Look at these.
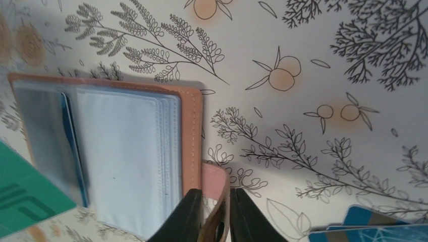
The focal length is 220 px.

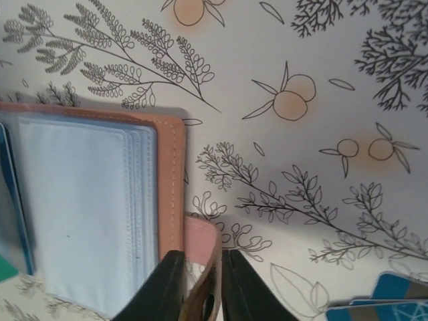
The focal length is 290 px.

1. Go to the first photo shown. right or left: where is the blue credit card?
Left.
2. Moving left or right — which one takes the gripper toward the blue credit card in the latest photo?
Left.
